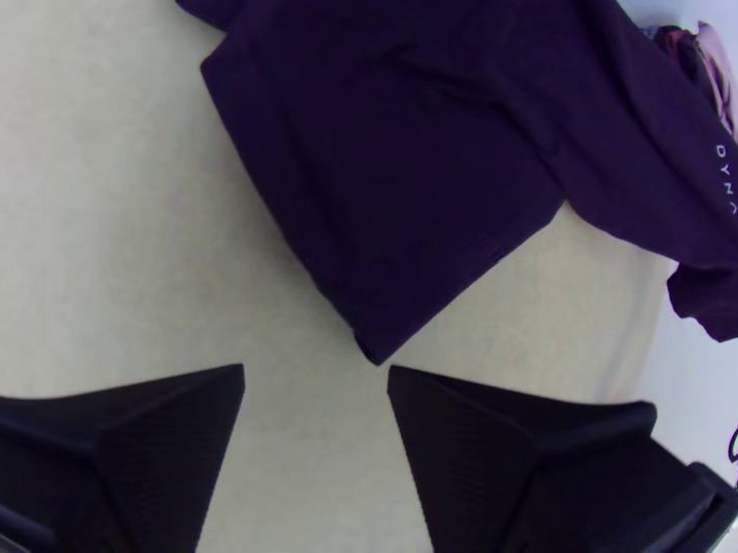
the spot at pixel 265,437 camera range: 0.180m.
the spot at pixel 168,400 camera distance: 0.055m.
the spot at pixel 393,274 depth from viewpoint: 0.181m.
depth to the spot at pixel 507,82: 0.198m.
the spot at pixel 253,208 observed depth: 0.148m.
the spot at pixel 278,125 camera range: 0.139m.
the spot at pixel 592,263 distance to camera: 0.313m.
